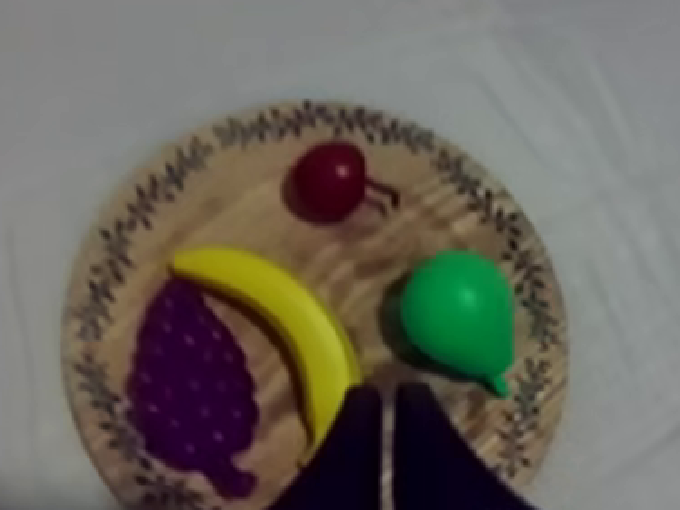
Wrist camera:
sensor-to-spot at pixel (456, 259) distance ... 41.6 centimetres
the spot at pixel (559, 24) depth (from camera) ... 58.5 centimetres
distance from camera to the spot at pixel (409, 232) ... 48.0 centimetres
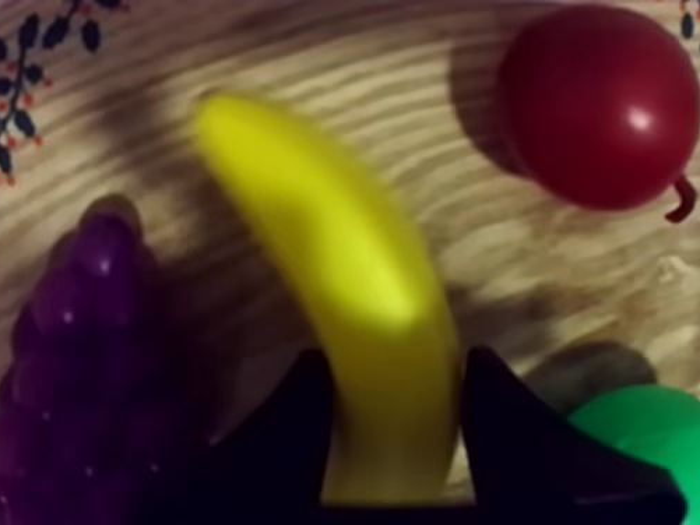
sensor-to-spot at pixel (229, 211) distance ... 13.9 centimetres
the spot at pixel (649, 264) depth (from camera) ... 15.7 centimetres
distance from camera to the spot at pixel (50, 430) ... 10.6 centimetres
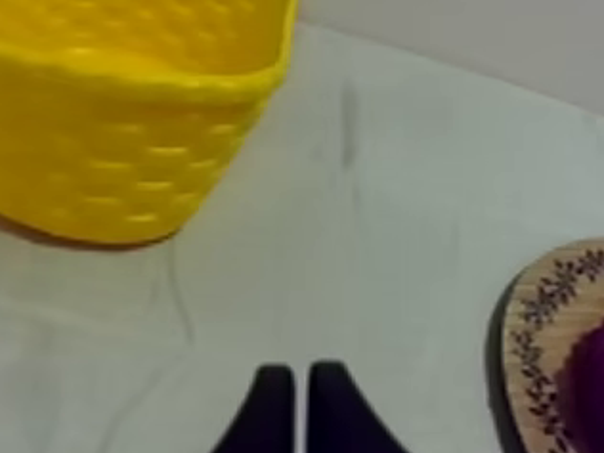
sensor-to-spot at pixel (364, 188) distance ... 50.3 centimetres
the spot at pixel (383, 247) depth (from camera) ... 46.0 centimetres
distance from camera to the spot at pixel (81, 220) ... 37.0 centimetres
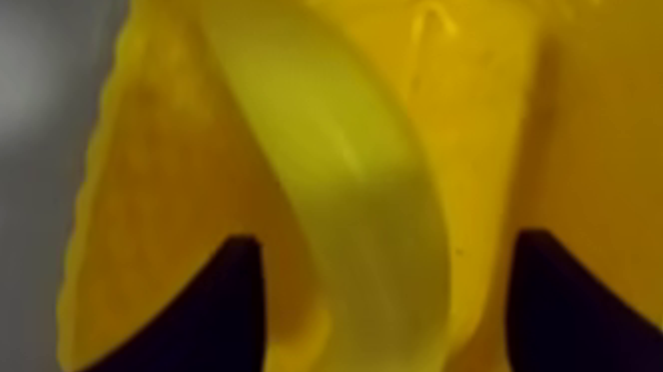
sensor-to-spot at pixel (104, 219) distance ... 24.9 centimetres
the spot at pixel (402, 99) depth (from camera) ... 34.1 centimetres
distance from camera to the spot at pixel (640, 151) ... 25.8 centimetres
